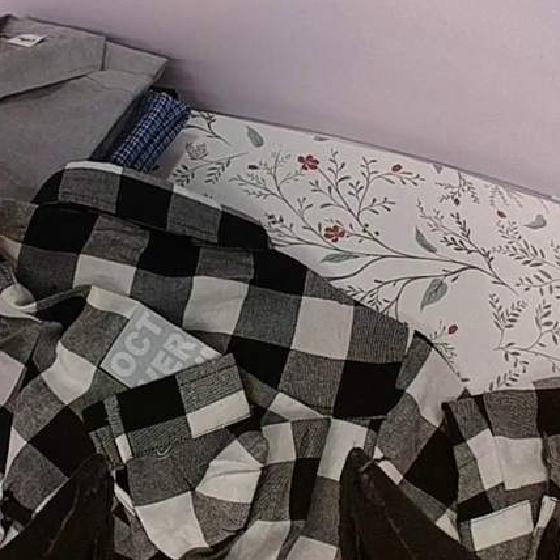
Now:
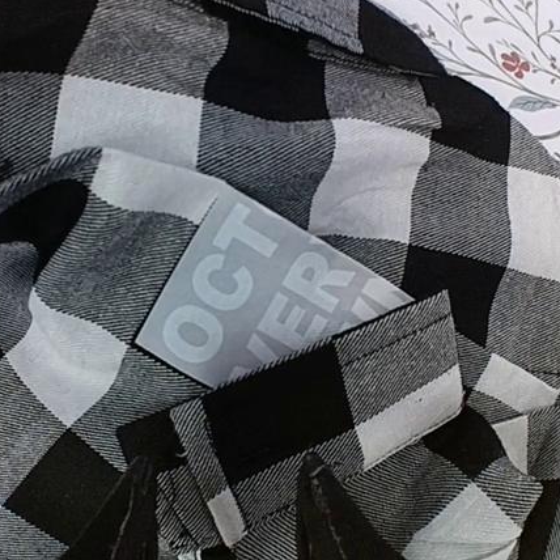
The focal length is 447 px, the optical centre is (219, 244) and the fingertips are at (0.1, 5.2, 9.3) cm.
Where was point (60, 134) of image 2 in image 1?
[77, 277]
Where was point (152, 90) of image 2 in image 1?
[115, 262]
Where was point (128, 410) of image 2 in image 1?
[94, 397]
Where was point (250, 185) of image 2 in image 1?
[152, 304]
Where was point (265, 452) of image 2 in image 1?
[143, 421]
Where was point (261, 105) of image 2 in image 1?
[162, 269]
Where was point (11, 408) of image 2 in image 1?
[40, 396]
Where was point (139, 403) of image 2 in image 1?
[99, 394]
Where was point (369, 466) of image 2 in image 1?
[196, 435]
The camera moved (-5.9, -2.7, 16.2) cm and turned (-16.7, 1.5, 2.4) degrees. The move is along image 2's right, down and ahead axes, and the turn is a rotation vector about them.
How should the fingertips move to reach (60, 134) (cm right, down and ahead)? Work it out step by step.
Same point in image 1: (77, 277)
Lens distortion: too large to triangulate
Estimated depth: about 10.6 cm
Right of the camera: about -4.0 cm
Down from the camera: about -2.8 cm
From the fingertips = (right, down, depth) - fingertips = (-4.0, -2.8, 10.6) - (0.1, 5.2, 9.3) = (-4.1, -8.0, 1.3) cm
Between the fingers? no
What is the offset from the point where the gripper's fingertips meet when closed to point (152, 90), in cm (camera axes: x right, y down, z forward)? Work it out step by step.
Same point in image 1: (115, 262)
Lens distortion: small
Corrected for the turn = (115, 262) rotated by (16.7, -1.5, -2.4) degrees = (97, 134)
Parallax in x = 97 - 152 = -55 px
Pixels from centre = 97 - 219 = -122 px
Depth = (focal length * move right - pixels from centre * move ahead) / parallax = (447 * (-5.9) - (-122) * 16.2) / (-55) = (-2637.3 - (-1976.4)) / (-55) = -660.9 / (-55) = 12.0 cm
Right of the camera: about -1.9 cm
Down from the camera: about -4.3 cm
From the fingertips = (right, down, depth) - fingertips = (-1.9, -4.3, 12.0) - (0.1, 5.2, 9.3) = (-2.0, -9.5, 2.7) cm
Between the fingers? no
